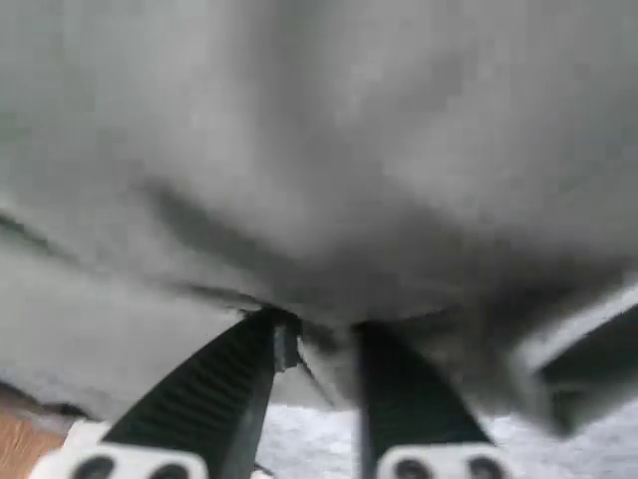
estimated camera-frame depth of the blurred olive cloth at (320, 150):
83 millimetres
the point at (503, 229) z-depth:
89 millimetres
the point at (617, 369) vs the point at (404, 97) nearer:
the point at (404, 97)
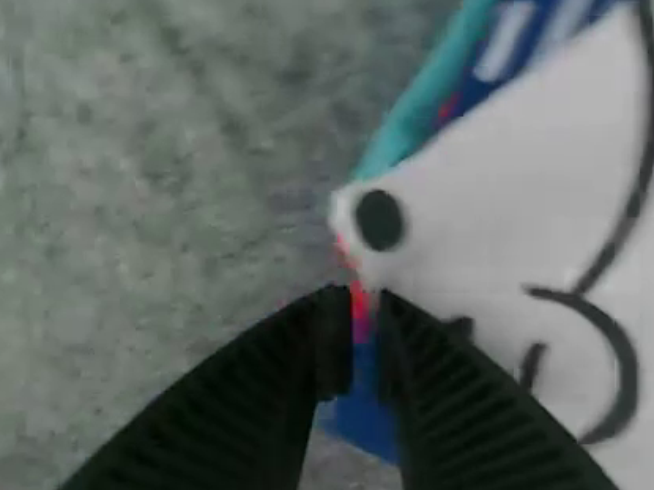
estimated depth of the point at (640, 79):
88 millimetres
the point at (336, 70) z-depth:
148 millimetres
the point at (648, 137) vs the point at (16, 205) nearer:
the point at (648, 137)
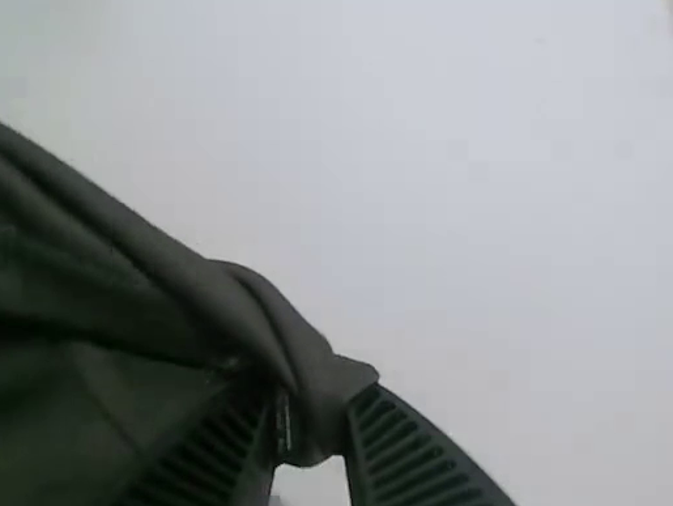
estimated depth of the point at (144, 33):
294 millimetres
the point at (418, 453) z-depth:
99 millimetres
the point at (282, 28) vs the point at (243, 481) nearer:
the point at (243, 481)
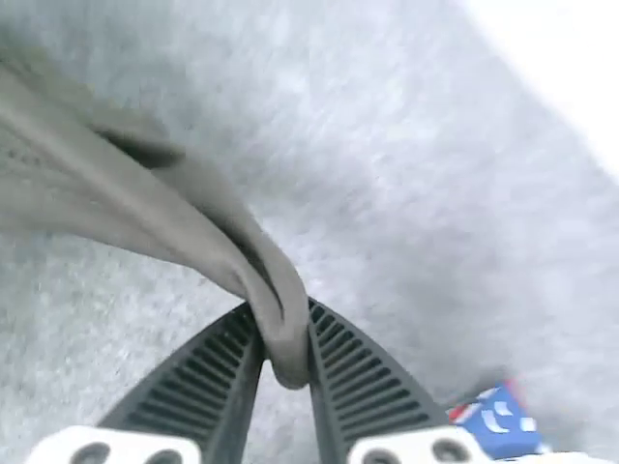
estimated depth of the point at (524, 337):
376 millimetres
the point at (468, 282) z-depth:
364 millimetres
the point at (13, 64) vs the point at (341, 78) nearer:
the point at (13, 64)
